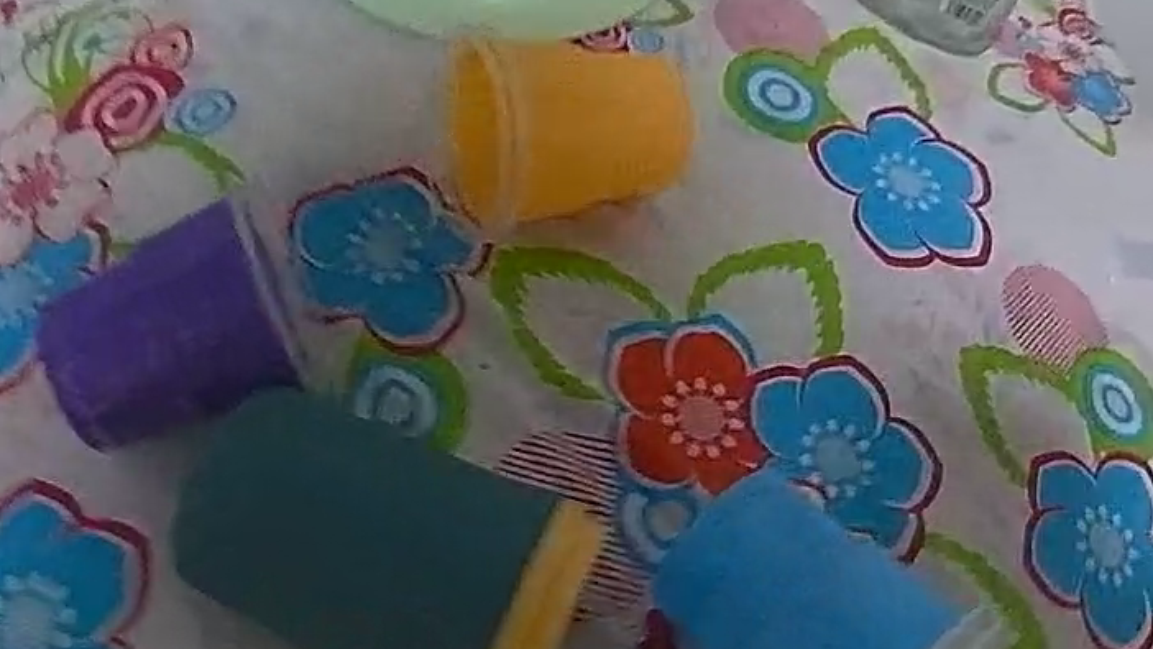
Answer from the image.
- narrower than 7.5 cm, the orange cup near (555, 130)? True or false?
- true
